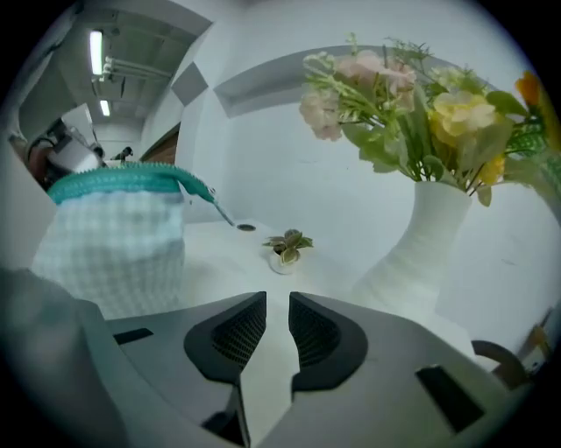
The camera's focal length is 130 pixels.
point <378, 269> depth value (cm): 11.4
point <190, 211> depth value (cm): 68.9
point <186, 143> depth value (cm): 63.4
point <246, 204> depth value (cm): 69.0
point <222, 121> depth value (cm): 62.5
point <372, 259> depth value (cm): 41.9
